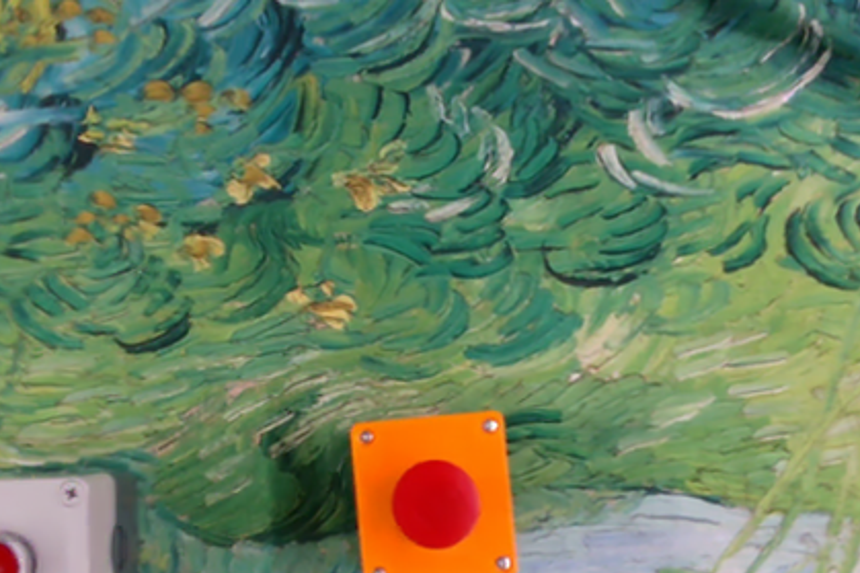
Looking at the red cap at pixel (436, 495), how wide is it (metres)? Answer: 0.038
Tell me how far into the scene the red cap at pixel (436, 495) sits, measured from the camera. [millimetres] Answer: 412
